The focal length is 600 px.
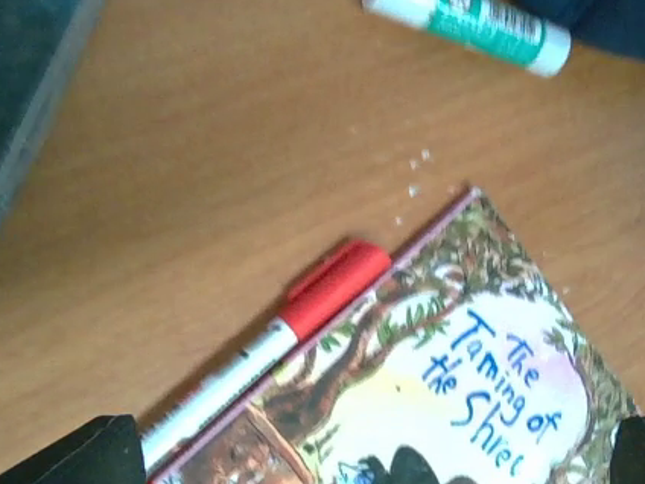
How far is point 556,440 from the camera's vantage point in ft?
0.73

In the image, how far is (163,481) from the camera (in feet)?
0.60

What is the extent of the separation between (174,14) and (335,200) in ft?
0.26

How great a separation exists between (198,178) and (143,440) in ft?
0.27

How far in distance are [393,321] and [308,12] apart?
0.369ft

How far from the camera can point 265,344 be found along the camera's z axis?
0.19 m

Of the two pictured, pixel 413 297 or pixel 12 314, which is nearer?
pixel 12 314

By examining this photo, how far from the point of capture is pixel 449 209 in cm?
22.4

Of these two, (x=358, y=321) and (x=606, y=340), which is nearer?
(x=358, y=321)

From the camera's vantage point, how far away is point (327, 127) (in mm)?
209

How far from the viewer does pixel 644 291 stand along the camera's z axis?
0.26 meters

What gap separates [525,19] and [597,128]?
0.07m

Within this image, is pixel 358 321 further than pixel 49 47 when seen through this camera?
Yes

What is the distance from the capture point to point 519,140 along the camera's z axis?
0.777 ft

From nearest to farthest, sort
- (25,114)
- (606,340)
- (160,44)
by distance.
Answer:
(25,114)
(160,44)
(606,340)

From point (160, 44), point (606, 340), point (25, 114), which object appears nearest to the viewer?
point (25, 114)

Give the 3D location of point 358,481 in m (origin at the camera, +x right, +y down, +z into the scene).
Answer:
(0.012, 0.080, 0.200)

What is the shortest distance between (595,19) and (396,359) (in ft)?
0.49

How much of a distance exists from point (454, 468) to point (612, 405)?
7.5 centimetres

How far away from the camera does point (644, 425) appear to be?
3.24 inches

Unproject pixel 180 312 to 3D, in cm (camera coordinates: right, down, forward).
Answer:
(-4.4, 2.2, 19.1)

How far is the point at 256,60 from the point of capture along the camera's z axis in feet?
0.66

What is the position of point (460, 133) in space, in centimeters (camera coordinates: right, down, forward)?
(5.4, -4.2, 22.7)
